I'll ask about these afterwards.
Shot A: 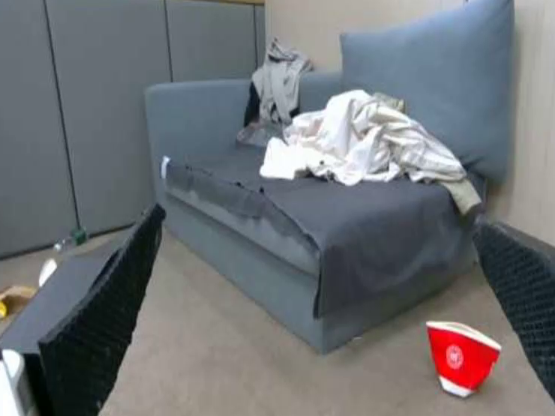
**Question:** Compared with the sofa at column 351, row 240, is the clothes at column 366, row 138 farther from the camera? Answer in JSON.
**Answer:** {"estimate": true}

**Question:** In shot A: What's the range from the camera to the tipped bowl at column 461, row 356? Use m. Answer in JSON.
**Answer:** {"estimate_m": 0.75}

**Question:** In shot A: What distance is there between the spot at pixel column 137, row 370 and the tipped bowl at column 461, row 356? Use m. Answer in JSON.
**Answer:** {"estimate_m": 0.77}

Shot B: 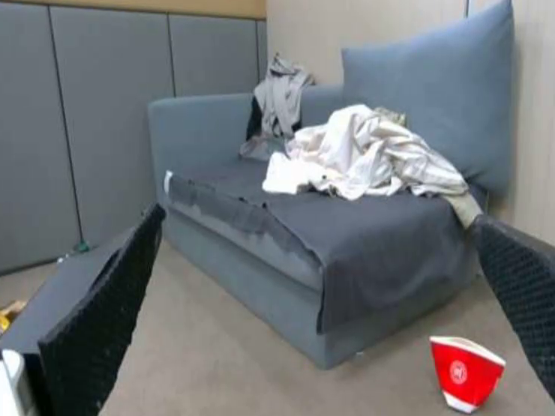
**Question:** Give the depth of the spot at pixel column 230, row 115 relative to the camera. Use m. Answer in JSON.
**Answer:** {"estimate_m": 1.95}

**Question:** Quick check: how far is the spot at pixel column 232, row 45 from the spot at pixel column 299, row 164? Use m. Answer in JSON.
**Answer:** {"estimate_m": 1.05}

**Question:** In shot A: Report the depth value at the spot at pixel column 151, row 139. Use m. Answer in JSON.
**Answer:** {"estimate_m": 1.83}

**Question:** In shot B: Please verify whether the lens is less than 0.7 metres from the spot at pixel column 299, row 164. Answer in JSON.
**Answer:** {"estimate": false}

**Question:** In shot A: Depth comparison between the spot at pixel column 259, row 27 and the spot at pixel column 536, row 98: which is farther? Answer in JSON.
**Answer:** {"estimate": "spot at pixel column 259, row 27"}

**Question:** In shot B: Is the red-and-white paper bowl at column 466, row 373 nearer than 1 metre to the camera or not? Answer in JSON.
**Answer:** {"estimate": true}

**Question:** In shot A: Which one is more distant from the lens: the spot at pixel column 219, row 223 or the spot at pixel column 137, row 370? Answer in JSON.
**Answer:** {"estimate": "spot at pixel column 219, row 223"}

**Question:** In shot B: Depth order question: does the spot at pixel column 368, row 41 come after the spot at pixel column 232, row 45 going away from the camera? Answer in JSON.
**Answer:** {"estimate": false}

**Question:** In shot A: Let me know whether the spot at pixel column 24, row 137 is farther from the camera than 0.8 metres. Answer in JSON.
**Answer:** {"estimate": true}

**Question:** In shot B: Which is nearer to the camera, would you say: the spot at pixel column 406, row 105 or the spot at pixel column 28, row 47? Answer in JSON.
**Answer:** {"estimate": "spot at pixel column 406, row 105"}

